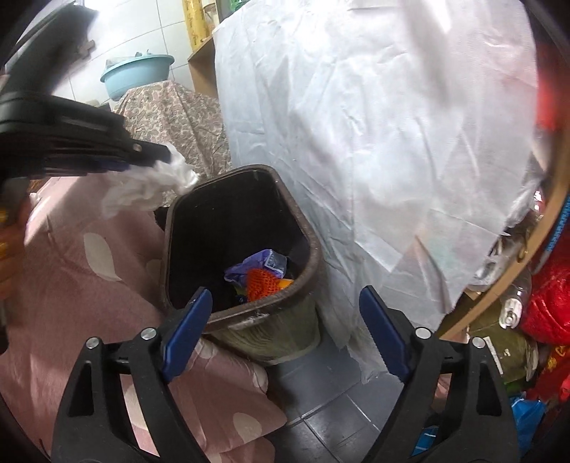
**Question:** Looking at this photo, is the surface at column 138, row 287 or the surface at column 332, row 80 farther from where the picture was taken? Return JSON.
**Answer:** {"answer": "surface at column 138, row 287"}

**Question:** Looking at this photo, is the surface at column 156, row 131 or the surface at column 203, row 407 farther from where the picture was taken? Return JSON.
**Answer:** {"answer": "surface at column 156, row 131"}

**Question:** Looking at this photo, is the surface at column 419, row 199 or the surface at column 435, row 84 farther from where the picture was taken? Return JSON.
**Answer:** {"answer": "surface at column 419, row 199"}

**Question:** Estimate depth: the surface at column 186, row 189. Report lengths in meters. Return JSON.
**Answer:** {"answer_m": 0.161}

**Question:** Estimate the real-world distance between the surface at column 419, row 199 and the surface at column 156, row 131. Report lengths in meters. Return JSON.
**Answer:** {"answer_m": 0.845}

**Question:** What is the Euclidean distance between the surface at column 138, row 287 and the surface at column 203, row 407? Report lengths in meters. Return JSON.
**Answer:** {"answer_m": 0.186}

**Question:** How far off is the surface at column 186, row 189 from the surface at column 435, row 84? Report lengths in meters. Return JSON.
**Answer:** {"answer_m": 0.215}

